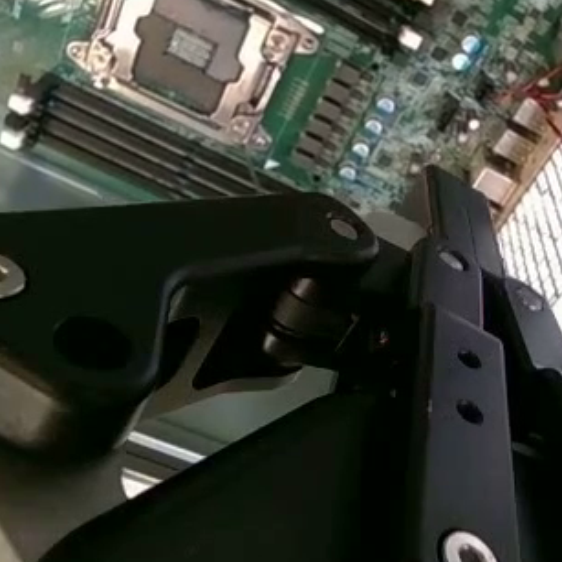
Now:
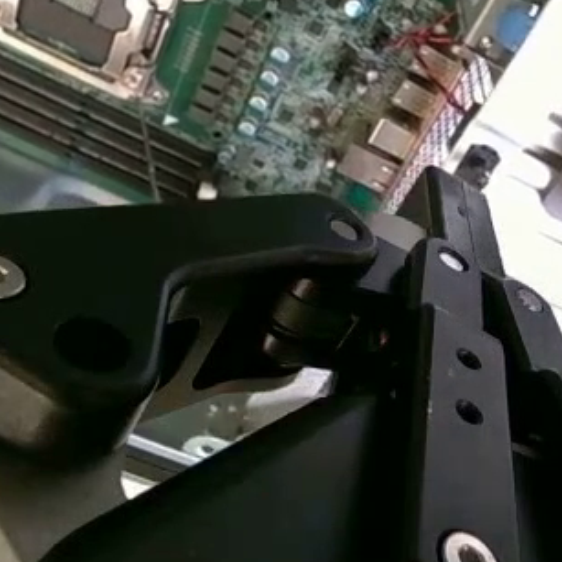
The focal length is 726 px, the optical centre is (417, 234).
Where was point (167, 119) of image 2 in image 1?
[268, 164]
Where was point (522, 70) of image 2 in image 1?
out of view
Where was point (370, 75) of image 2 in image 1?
[472, 124]
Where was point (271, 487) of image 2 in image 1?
on the gripper
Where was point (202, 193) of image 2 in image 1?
hidden
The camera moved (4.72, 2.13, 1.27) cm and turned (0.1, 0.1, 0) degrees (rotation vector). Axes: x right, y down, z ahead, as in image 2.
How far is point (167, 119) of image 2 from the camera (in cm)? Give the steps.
In image 1: (268, 164)
Lens distortion: small
Without the rotation = (268, 164) rotated by (-0.1, -0.1, 0) degrees = (267, 165)
Shift in x = 267 - 167 = 100 px
Pixels from centre = 267 - 417 = -150 px
Depth = (focal length * move right - pixels from centre * move ahead) / shift = (726 * 4.72 - (-150) * 1.27) / 100 = (3426.72 - (-190.5)) / 100 = 3617.22 / 100 = 36.2 cm
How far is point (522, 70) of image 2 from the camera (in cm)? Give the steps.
In image 1: out of view, so can't triangulate
Depth by eye ~ 18.6 cm
